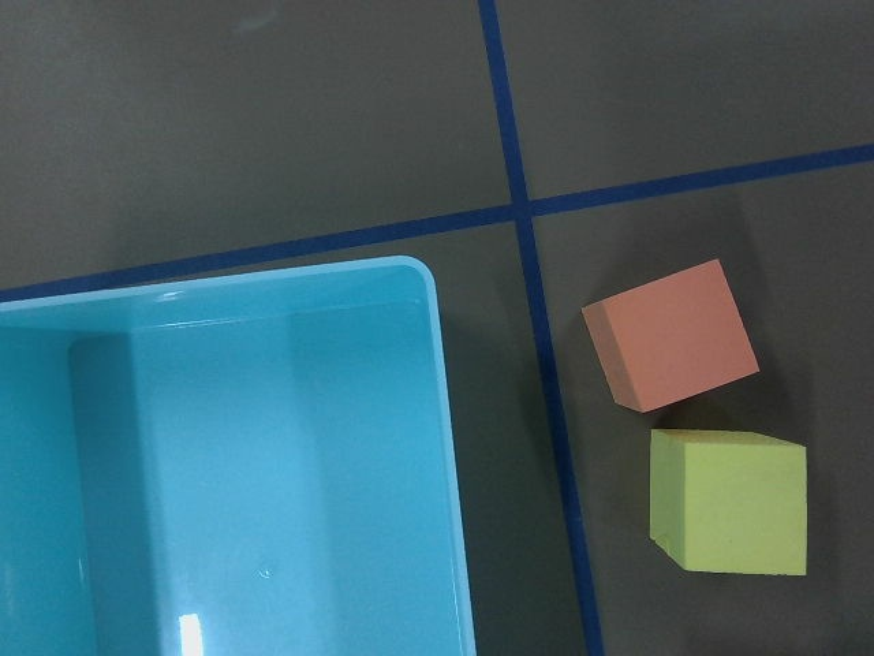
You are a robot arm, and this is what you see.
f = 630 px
> In this image, is the orange cube @ column 669, row 338 narrower than 12 cm? (Y/N)
Y
> Camera-to-orange cube @ column 669, row 338 range (centimeters)?
The orange cube @ column 669, row 338 lies at roughly 32.4 cm from the camera.
